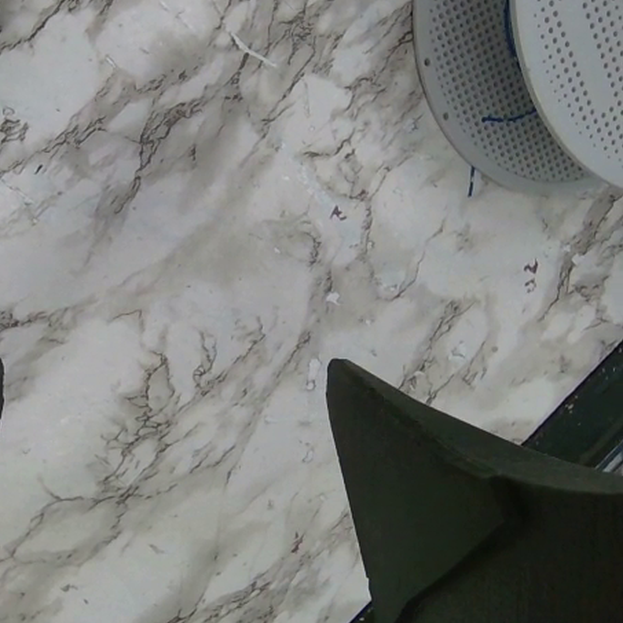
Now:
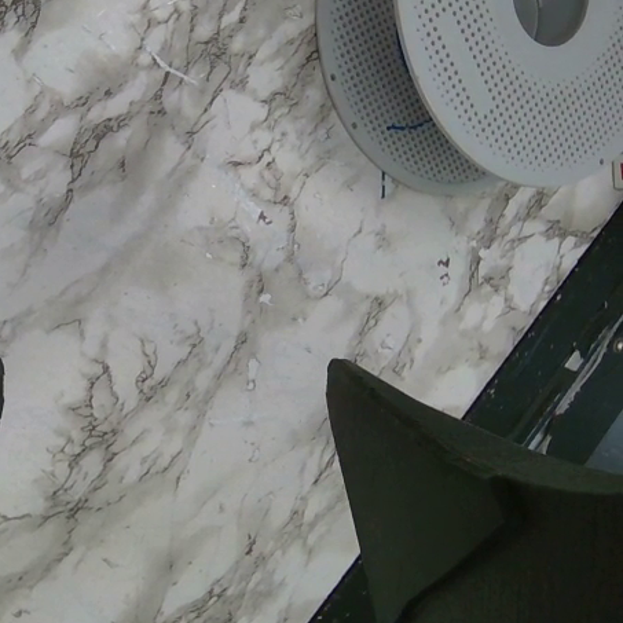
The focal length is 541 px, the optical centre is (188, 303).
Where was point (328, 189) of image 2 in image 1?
[409, 184]
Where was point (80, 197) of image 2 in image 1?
[148, 185]
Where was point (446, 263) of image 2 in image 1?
[533, 268]
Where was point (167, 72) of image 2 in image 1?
[246, 54]
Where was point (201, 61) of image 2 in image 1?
[283, 42]
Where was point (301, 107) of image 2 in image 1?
[388, 95]
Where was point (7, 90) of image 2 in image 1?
[79, 71]
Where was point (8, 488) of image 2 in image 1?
[62, 471]
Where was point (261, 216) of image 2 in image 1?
[336, 211]
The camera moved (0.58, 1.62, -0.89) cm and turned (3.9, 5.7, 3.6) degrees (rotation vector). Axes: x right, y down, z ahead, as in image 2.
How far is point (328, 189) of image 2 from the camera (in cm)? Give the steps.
Match in image 1: (409, 184)
Lens distortion: small
With the camera's turn undone = (409, 184) rotated by (-3.9, -5.7, -3.6) degrees = (340, 214)
Parallax in y = 214 − 189 = 25 px
Pixels from centre = 214 − 303 = -89 px
Depth = (focal length × move down − pixels from centre × move ahead) / parallax = (541 × 1.62 − (-89) × (-0.89)) / 25 = (876.42 − 79.21) / 25 = 797.21 / 25 = 31.9 cm
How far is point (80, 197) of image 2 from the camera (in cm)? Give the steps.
Match in image 1: (148, 185)
Lens distortion: small
With the camera's turn undone = (148, 185) rotated by (-3.9, -5.7, -3.6) degrees = (88, 226)
Parallax in y = 226 − 197 = 29 px
Pixels from centre = 226 − 303 = -77 px
Depth = (focal length × move down − pixels from centre × move ahead) / parallax = (541 × 1.62 − (-77) × (-0.89)) / 29 = (876.42 − 68.53) / 29 = 807.89 / 29 = 27.9 cm
